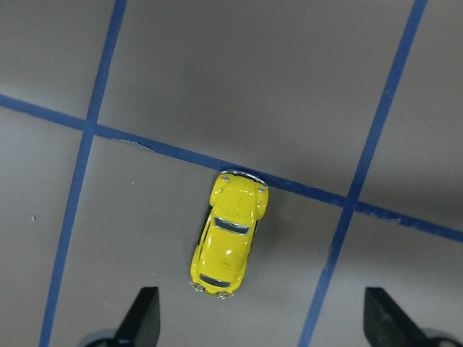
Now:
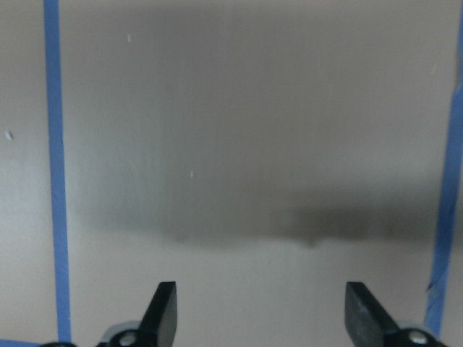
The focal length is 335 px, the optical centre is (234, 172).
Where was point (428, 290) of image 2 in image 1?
out of view
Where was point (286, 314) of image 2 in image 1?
out of view
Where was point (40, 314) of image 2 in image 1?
out of view
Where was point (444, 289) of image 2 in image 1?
out of view
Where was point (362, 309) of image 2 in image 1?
on the gripper
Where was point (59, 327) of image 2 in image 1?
out of view
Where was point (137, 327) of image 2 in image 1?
on the gripper
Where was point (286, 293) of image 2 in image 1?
out of view
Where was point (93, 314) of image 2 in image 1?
out of view
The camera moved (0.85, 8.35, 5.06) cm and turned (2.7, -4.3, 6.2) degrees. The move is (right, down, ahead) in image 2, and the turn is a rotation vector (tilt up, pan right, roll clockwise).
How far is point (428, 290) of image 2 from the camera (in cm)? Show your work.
Match in image 1: out of view, so can't triangulate
Depth ≈ 22.0 cm
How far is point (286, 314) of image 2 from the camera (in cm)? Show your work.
Match in image 1: out of view, so can't triangulate
Depth ≈ 23.2 cm
